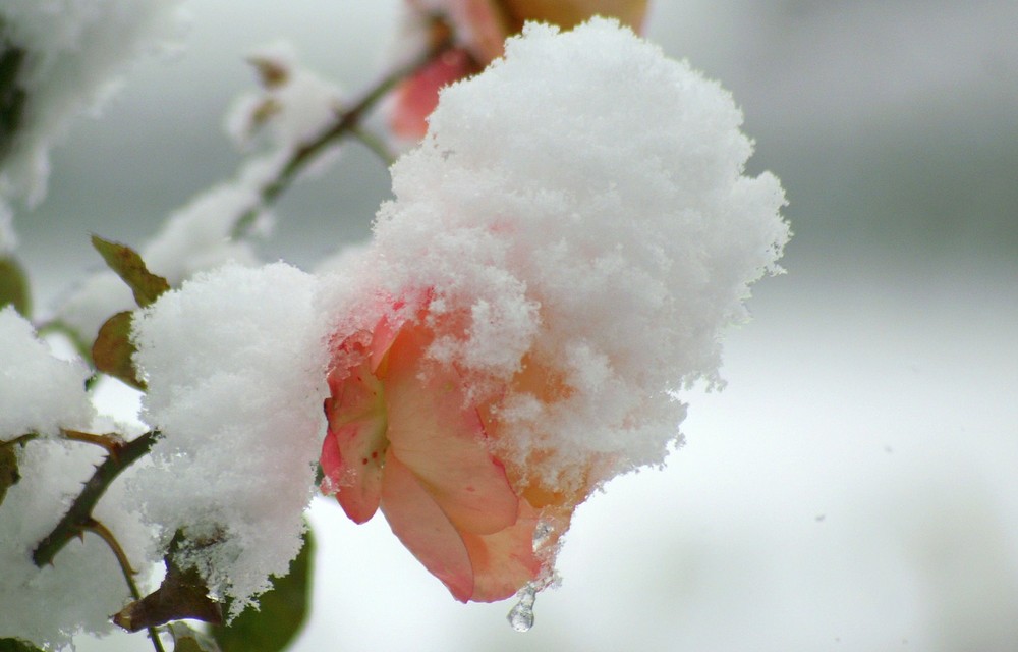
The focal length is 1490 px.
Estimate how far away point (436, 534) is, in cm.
24.6
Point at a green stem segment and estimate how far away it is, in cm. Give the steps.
Location: (92, 497)
Endpoints: (36, 564), (153, 430)
Span in pixels = √((153 - 36)² + (564 - 430)²) = 178 px
Physical span ≈ 3.1 cm
Distance from the camera = focal length · physical span / span in pixels = 1490 · 3.1 / 178 = 25.9 cm
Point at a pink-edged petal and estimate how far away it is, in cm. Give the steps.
Location: (444, 440)
Endpoints: (393, 344), (493, 532)
Span in pixels = √((493 - 393)² + (532 - 344)²) = 213 px
Physical span ≈ 3.4 cm
Distance from the camera = focal length · physical span / span in pixels = 1490 · 3.4 / 213 = 23.8 cm
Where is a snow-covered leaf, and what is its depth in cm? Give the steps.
Location: (131, 270)
Endpoints: (93, 235), (158, 296)
Span in pixels = √((158 - 93)² + (296 - 235)²) = 89 px
Physical span ≈ 1.6 cm
Distance from the camera = focal length · physical span / span in pixels = 1490 · 1.6 / 89 = 26.8 cm
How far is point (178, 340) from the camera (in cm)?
25.9
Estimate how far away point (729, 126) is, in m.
0.25
